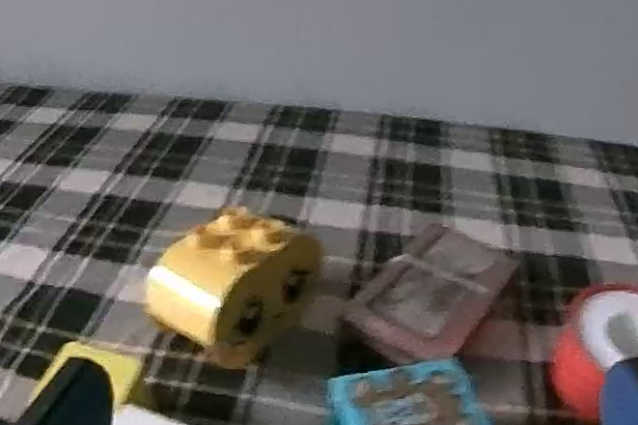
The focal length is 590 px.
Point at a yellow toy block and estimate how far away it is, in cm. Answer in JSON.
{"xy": [235, 282], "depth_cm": 18.2}
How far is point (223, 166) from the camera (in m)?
0.32
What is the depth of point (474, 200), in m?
0.31
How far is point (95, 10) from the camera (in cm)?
36.6
